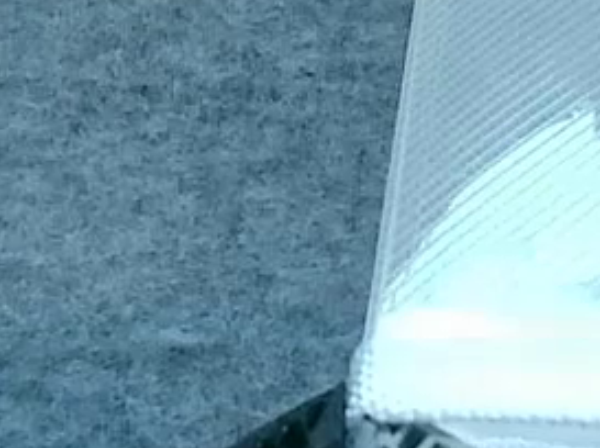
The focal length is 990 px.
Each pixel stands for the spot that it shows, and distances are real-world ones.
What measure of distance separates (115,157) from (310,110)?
0.045 m

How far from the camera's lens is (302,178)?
220mm

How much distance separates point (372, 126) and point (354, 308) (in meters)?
0.043

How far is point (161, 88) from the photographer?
0.766 feet

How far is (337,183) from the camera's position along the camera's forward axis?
8.60 inches

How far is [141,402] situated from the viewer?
0.205 meters

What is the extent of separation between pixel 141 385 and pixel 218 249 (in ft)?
0.108

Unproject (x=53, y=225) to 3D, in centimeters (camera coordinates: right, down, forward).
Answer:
(-5.4, 0.0, 22.2)

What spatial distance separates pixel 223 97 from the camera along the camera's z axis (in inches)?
9.08

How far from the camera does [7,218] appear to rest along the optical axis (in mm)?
224

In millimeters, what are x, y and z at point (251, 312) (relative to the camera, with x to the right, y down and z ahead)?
(-10, 19, 209)

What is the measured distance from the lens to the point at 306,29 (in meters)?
0.235

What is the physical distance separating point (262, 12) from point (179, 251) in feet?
0.206

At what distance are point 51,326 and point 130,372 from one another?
0.020 m

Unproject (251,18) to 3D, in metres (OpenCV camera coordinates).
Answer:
(-0.011, -0.049, 0.238)

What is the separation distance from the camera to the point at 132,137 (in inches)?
9.02

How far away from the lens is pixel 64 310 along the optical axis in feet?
0.703
